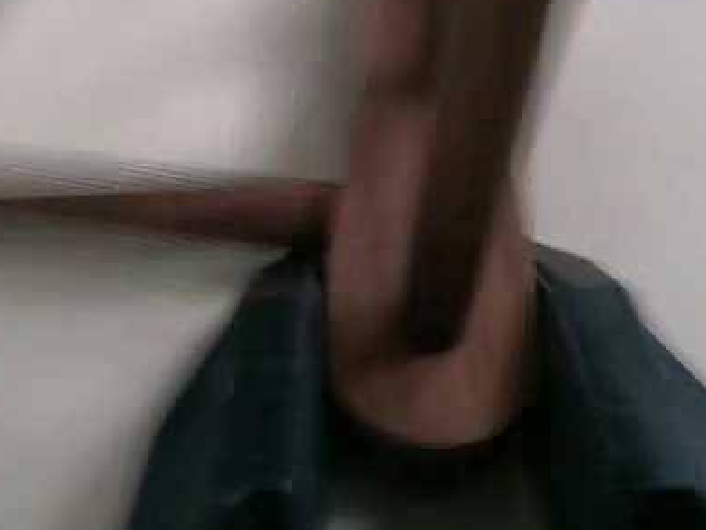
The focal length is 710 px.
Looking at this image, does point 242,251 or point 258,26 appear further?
point 258,26

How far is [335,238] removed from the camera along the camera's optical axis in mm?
84

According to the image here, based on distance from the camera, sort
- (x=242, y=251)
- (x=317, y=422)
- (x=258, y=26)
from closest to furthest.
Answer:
(x=317, y=422) → (x=242, y=251) → (x=258, y=26)

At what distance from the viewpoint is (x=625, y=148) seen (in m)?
0.107

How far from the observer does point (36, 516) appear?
84mm

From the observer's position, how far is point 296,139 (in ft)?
0.345

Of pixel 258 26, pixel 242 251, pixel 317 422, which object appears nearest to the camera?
pixel 317 422

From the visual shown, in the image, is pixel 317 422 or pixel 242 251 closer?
pixel 317 422

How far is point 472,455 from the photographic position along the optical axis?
0.251 ft

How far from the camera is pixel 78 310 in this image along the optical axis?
9.4 cm

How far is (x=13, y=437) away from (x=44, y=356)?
0.41 inches

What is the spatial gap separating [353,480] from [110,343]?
36 mm

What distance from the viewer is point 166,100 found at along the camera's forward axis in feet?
0.378

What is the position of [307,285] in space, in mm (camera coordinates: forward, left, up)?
(78, 5, -2)

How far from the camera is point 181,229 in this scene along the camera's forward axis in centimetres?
9.6

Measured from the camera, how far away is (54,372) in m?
0.092

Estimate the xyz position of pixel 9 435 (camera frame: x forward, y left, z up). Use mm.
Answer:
(89, 42, -21)

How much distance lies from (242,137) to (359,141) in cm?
2.4

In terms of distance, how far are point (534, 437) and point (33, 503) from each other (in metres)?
0.058

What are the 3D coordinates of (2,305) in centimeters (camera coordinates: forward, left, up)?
(9.5, 4.7, -0.5)
